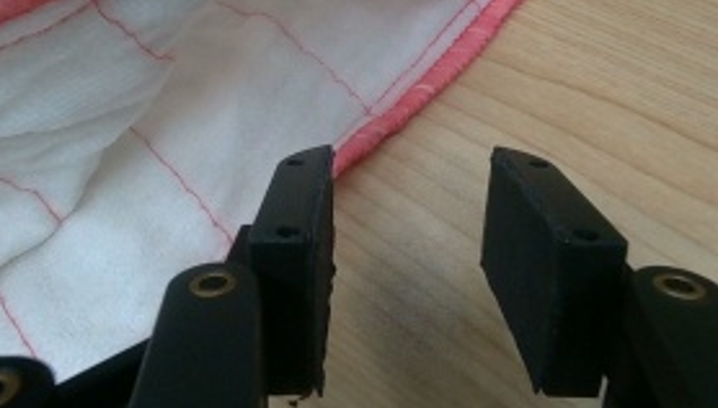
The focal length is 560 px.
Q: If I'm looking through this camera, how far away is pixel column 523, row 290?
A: 81 millimeters
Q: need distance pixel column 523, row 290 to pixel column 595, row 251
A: 15 millimeters
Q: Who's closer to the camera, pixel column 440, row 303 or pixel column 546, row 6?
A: pixel column 440, row 303
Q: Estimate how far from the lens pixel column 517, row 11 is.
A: 158 millimeters
